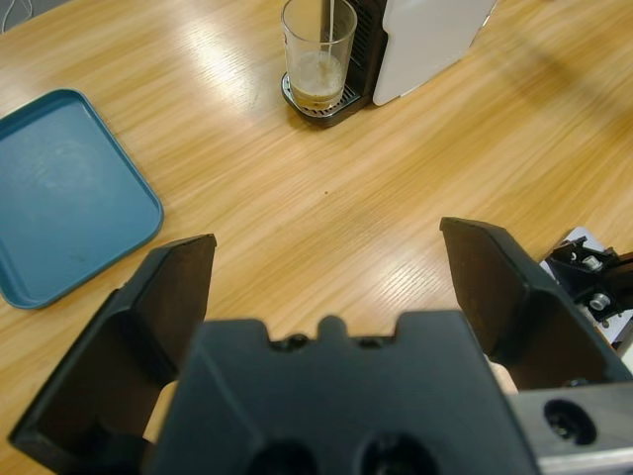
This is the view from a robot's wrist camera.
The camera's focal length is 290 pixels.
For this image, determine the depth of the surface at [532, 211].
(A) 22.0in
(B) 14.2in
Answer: (B) 14.2in
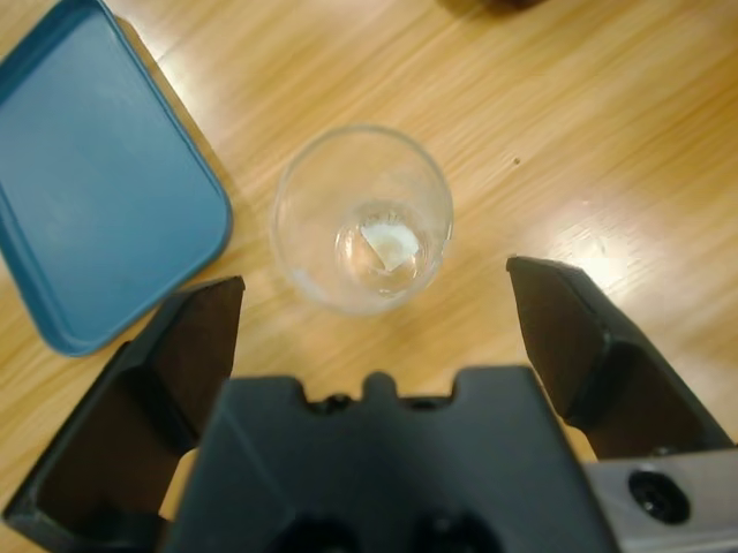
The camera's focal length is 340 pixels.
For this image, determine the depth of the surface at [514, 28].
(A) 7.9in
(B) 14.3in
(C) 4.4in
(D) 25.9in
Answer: (A) 7.9in
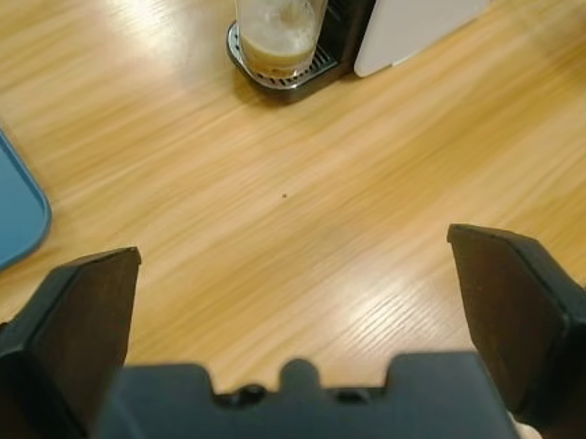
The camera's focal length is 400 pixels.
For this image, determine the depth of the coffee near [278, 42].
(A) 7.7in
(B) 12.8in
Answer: (B) 12.8in
